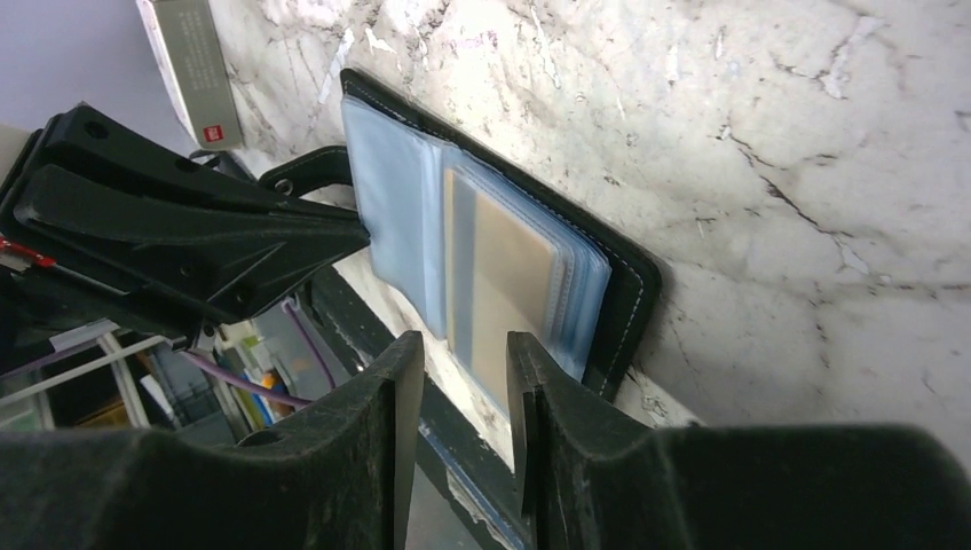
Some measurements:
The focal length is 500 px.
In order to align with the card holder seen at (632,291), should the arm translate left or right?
right
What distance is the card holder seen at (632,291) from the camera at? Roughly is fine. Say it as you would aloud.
one hundred twenty-four millimetres
